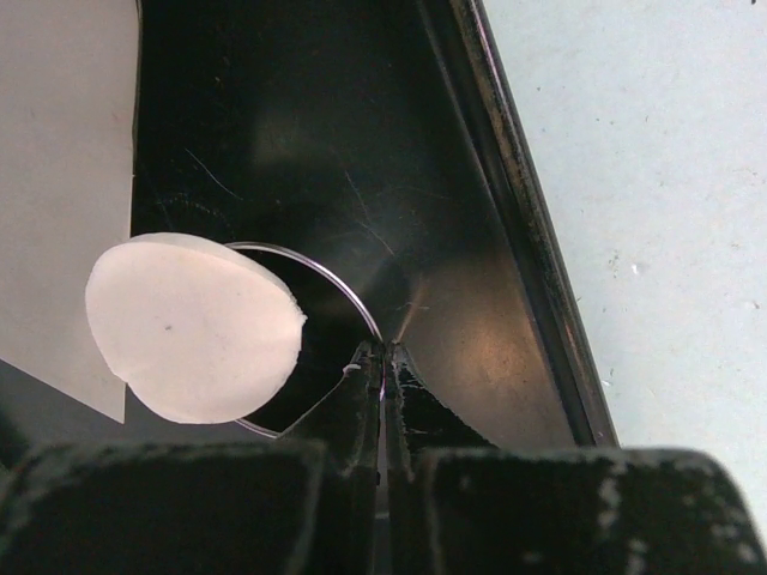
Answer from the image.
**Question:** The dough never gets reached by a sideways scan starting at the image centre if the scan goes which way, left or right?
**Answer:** right

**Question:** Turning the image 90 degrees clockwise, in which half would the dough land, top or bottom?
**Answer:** top

